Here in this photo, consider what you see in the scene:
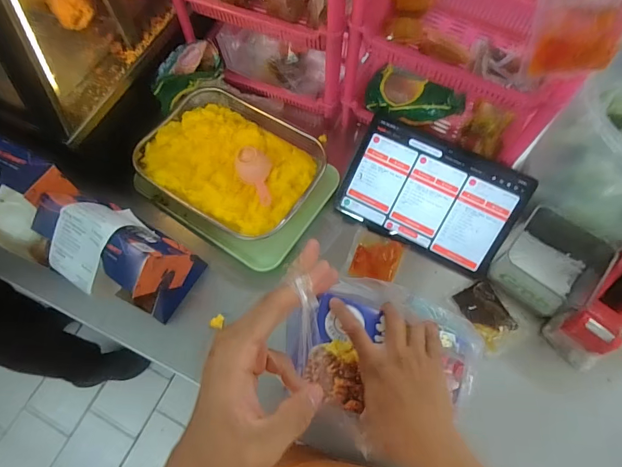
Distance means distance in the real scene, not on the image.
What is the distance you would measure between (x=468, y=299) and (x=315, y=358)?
28.8cm

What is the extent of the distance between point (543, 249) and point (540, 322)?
11.0 cm

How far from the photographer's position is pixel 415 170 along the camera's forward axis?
22.60 inches

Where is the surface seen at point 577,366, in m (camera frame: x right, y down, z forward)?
(0.365, 0.182, 0.525)

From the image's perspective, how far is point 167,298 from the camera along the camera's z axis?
0.550m

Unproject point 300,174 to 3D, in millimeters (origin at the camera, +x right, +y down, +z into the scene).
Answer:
(-16, -94, 596)

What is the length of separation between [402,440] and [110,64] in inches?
25.18

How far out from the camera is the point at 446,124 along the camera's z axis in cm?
69.4

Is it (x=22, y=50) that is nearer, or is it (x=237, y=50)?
(x=22, y=50)

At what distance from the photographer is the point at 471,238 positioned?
1.866 ft

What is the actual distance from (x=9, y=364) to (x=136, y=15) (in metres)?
1.091

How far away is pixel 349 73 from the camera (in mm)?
582

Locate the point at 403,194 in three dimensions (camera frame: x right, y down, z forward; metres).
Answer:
(0.143, -0.061, 0.585)

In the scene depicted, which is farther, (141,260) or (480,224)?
(480,224)

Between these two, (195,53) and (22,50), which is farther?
(195,53)

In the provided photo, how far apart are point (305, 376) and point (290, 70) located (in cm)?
54.3

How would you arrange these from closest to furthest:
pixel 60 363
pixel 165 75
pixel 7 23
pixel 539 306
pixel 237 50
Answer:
pixel 7 23 → pixel 539 306 → pixel 165 75 → pixel 237 50 → pixel 60 363

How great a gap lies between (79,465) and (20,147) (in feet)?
4.204

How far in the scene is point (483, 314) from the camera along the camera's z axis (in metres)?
0.557

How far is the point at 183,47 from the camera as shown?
611 millimetres

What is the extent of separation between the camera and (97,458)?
130.2 cm

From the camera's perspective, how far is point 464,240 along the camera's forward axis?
0.571 m

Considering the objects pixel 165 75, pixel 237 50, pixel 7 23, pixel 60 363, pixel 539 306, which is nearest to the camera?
pixel 7 23
